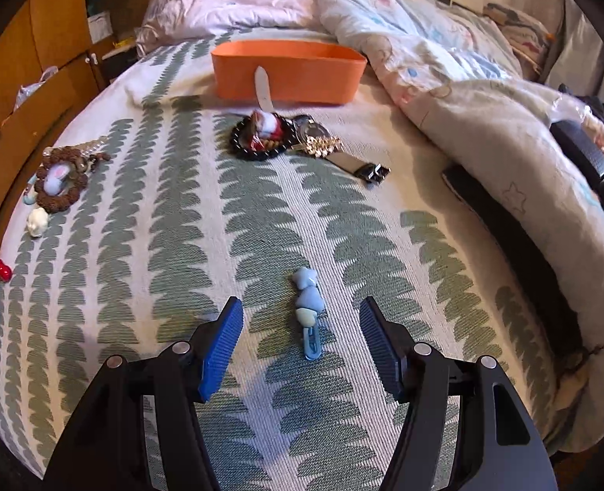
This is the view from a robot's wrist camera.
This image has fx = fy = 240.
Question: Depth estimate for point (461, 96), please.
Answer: Close to 20.2 cm.

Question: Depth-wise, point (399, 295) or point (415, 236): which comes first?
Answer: Point (399, 295) is closest.

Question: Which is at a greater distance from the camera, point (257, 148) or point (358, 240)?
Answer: It would be point (257, 148).

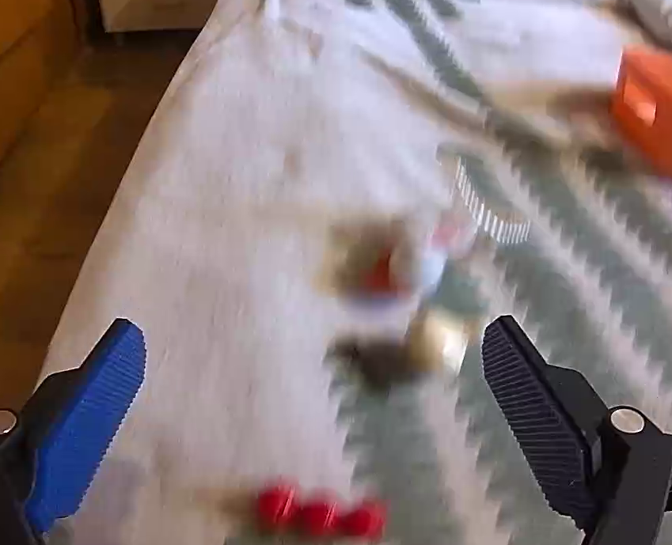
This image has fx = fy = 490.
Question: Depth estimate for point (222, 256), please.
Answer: Close to 29.5 cm.

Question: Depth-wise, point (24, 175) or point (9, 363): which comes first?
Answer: Point (9, 363) is closest.

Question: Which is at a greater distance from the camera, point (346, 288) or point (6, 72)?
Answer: It would be point (6, 72).

